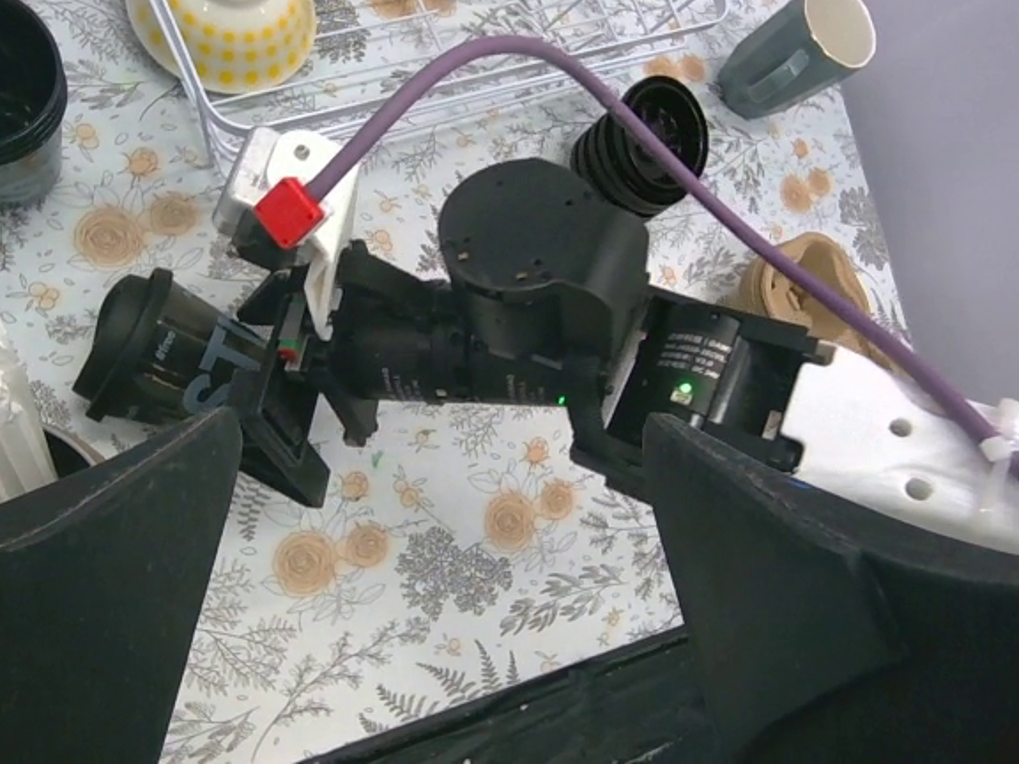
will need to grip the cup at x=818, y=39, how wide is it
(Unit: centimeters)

Probably around 7.7 cm.

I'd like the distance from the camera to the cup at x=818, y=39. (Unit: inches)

About 22.1 in.

